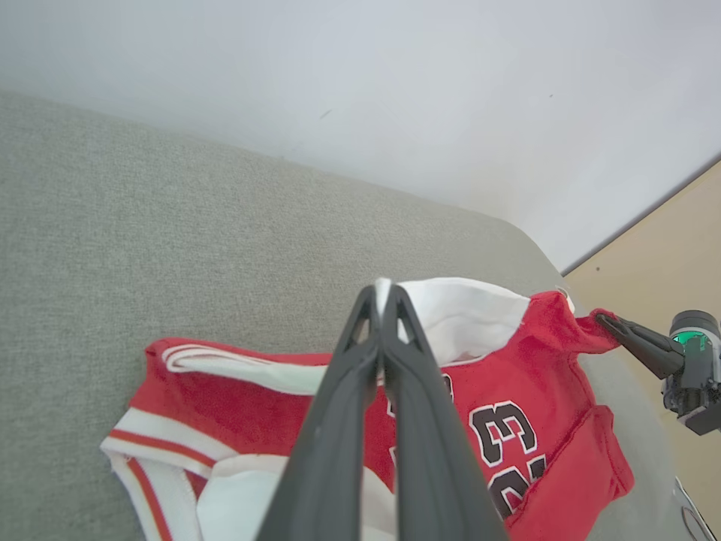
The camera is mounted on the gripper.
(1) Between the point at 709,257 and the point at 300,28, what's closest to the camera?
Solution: the point at 300,28
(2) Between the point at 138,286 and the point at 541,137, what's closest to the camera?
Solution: the point at 138,286
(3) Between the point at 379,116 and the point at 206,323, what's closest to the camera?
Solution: the point at 206,323
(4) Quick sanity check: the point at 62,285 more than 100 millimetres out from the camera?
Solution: yes
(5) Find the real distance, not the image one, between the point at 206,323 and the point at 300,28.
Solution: 367 millimetres
